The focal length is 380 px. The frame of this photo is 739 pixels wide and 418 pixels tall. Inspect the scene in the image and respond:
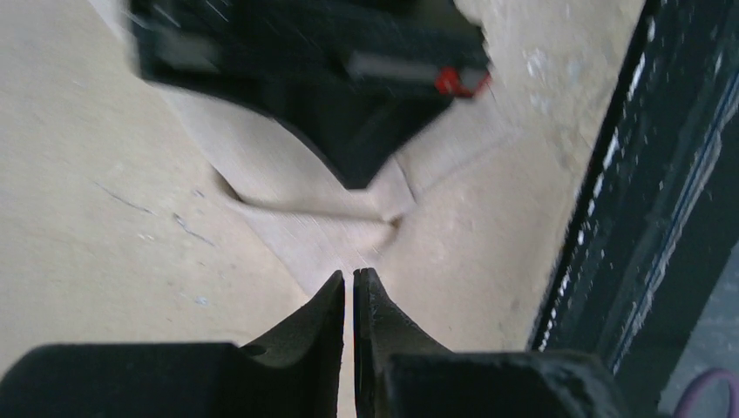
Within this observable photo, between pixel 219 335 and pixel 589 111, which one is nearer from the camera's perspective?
pixel 589 111

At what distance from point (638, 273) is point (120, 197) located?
0.33 meters

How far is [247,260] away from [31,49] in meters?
0.15

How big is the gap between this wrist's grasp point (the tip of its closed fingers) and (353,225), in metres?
0.08

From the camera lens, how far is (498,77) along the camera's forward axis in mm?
213

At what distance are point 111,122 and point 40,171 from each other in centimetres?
4.9

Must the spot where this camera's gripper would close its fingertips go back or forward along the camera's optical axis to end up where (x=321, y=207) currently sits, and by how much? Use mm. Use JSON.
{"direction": "forward", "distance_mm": 75}

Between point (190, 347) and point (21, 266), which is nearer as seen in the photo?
point (190, 347)

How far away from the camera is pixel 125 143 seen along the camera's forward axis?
20.4cm

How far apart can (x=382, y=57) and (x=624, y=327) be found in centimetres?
27.5

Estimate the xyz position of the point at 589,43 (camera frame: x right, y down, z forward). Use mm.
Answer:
(123, -97, 212)

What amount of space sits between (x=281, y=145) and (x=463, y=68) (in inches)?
5.08

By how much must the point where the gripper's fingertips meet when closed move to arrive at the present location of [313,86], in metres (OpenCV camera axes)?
(-0.013, -0.066, -0.026)

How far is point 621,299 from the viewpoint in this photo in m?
0.26

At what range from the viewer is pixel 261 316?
0.24m

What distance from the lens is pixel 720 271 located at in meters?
0.26

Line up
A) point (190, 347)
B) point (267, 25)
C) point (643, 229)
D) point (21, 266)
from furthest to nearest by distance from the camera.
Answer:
point (643, 229)
point (21, 266)
point (267, 25)
point (190, 347)

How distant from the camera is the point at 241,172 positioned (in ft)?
0.70

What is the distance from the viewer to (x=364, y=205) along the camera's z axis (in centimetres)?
22.4

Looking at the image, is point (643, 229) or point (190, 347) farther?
point (643, 229)

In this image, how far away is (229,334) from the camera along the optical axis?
0.24 meters

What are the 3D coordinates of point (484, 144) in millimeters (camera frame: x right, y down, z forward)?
(65, -41, 223)

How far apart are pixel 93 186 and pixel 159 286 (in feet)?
0.23

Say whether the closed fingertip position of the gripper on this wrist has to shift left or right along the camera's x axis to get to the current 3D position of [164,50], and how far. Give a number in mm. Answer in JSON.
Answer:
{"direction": "left", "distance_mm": 40}

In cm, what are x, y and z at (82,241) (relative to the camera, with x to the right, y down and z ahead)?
(-17.2, 1.7, 21.8)

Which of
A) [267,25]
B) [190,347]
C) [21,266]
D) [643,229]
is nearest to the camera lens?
[190,347]

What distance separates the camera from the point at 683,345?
0.897ft
